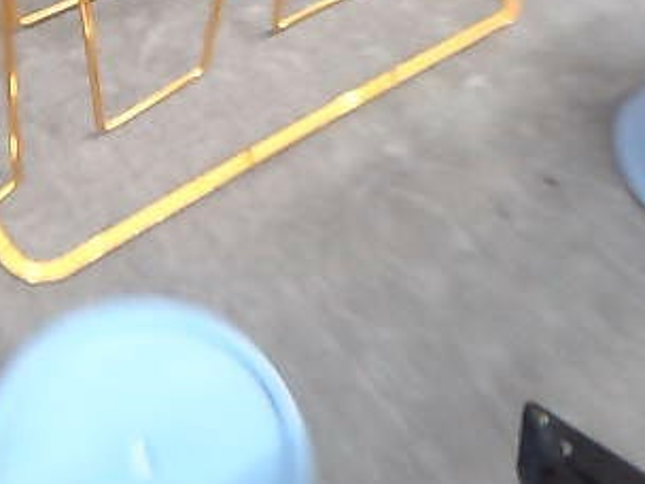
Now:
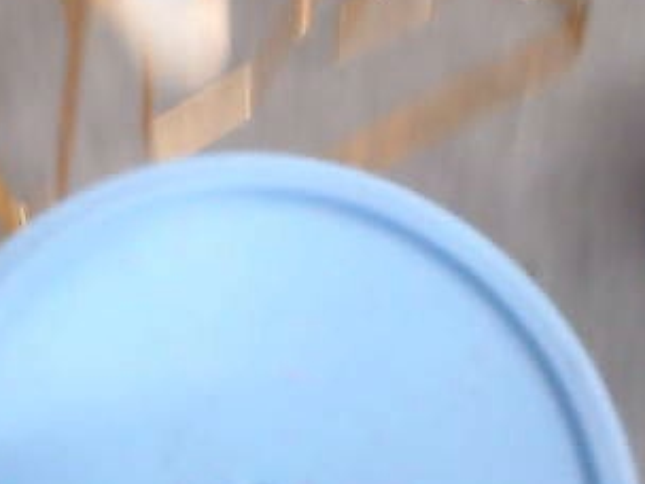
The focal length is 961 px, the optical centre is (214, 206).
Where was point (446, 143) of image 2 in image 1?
[398, 105]
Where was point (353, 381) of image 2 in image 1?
moved
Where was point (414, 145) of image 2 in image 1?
[366, 109]
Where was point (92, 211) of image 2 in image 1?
moved
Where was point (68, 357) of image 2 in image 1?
moved
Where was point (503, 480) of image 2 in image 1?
moved
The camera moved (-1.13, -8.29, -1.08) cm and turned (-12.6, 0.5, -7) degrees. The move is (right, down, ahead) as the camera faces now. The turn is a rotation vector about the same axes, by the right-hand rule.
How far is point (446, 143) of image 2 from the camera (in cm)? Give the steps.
Match in image 1: (398, 105)
Lens distortion: small
Without the rotation = (398, 105) rotated by (12.6, -0.5, 7) degrees = (422, -92)
Parallax in y = -92 - 143 = -235 px
Pixels from centre = -92 - 206 = -298 px
Depth = (focal length · move down - pixels from centre · move ahead) / parallax = (961 · (-8.29) - (-298) · (-1.08)) / (-235) = (-7966.69 - 321.84) / (-235) = -8288.53 / (-235) = 35.3 cm
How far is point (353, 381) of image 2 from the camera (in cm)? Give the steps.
Match in image 1: it moved, so can't triangulate
Depth ≈ 7.6 cm
